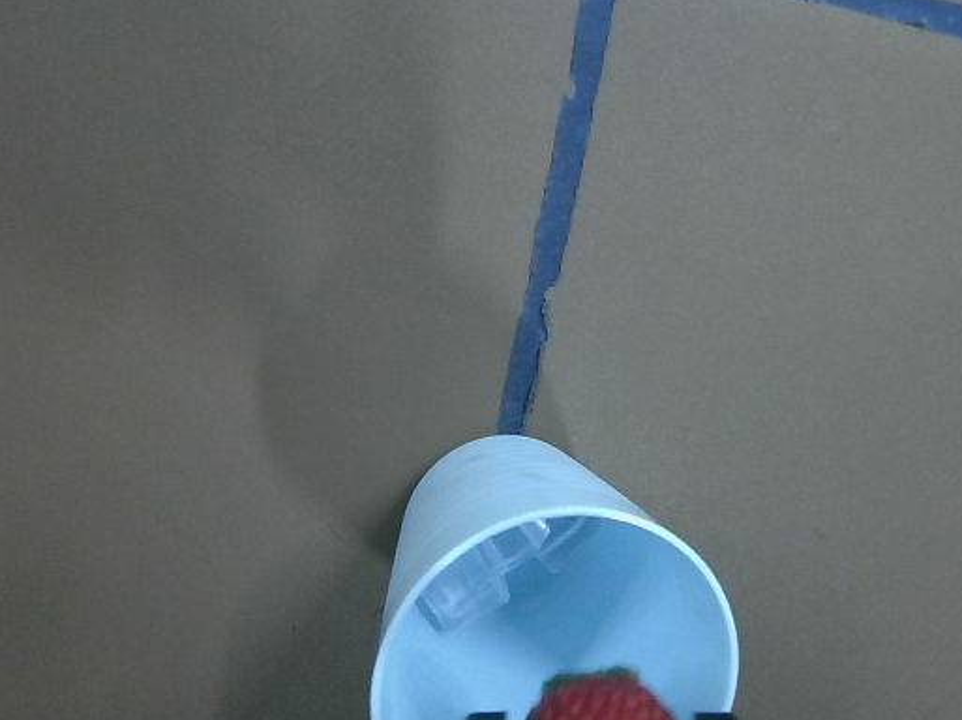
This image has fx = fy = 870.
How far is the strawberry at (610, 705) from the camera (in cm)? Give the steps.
Real span ≈ 2.2 cm
Edges: (539, 705), (662, 705)
Apparent span = 662 - 539 = 123 px
Distance from the camera = focal length · real span / apparent span = 870 · 2.2 / 123 = 15.6 cm
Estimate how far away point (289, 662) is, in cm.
25.2
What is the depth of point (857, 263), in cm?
26.8
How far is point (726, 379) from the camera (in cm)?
26.6
